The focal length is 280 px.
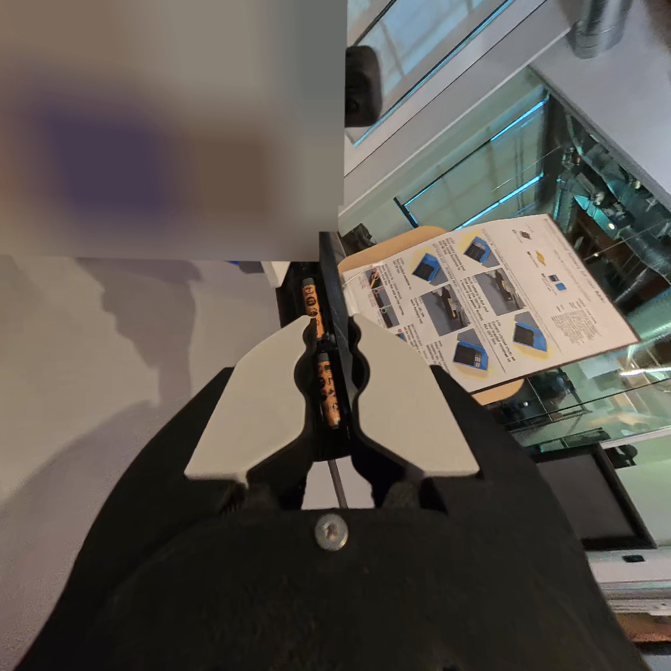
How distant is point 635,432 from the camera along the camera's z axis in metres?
2.948

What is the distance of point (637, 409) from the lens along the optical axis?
10.231ft

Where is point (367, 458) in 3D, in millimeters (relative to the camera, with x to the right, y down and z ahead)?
(8, 31, 71)

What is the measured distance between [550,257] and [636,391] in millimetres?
4390

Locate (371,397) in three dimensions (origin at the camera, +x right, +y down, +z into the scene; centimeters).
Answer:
(1.1, 1.8, 8.4)

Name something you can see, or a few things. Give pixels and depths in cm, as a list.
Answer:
- instruction sheet (490, 301): 47.5 cm

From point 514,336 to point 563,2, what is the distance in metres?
3.769

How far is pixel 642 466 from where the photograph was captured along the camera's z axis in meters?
2.937

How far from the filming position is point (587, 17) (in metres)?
2.111

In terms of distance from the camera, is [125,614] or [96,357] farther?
[96,357]

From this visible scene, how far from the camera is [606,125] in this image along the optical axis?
7.271 feet

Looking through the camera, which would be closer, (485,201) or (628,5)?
(628,5)

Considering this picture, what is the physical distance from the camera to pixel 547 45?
240.6 cm

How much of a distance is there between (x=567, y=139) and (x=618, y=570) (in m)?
4.745

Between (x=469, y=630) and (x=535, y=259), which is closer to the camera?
(x=469, y=630)

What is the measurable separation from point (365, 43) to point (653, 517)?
518.0 centimetres

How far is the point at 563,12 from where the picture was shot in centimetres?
236.2

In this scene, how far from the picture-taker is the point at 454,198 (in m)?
4.582
